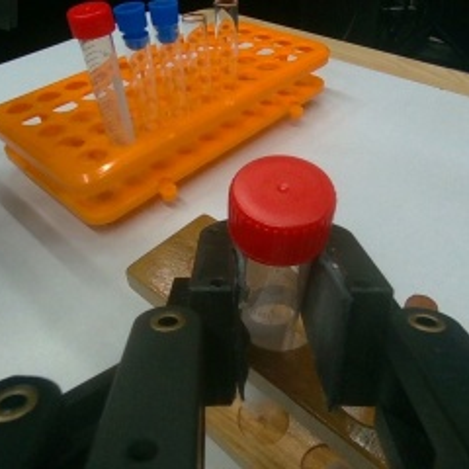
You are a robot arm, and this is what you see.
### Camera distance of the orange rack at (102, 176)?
Roughly 23.5 centimeters

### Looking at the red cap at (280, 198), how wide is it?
Roughly 1.6 centimeters

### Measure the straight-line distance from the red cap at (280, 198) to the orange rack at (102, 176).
Roughly 18.8 centimeters

